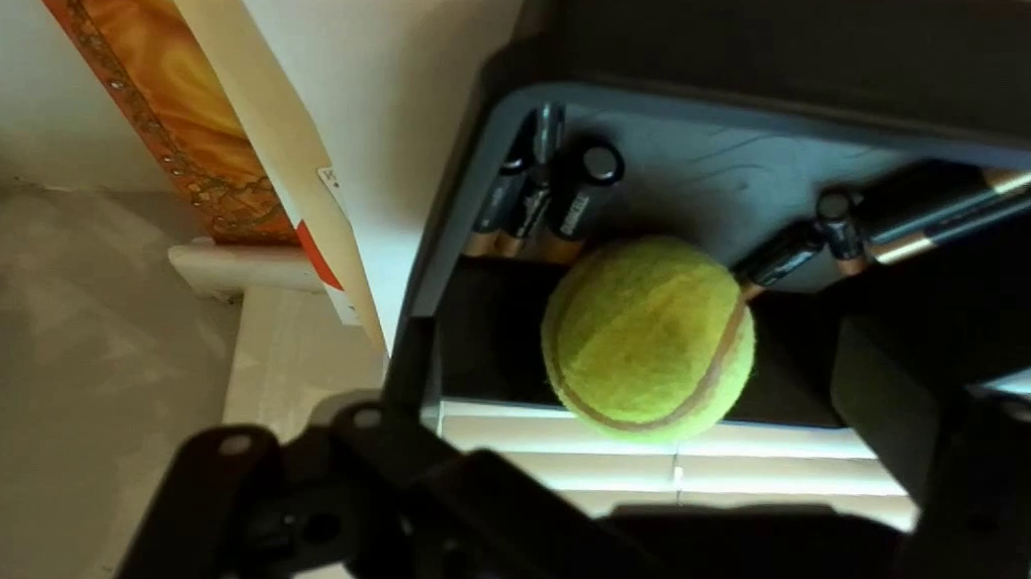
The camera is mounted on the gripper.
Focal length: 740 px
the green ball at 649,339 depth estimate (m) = 0.204
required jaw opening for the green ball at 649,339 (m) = 0.062
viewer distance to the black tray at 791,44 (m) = 0.114
